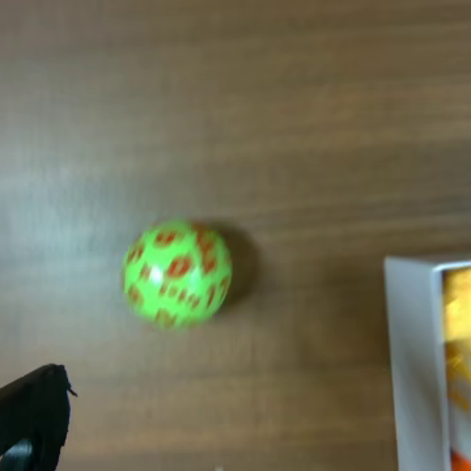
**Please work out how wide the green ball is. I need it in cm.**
Best guess: 6cm.

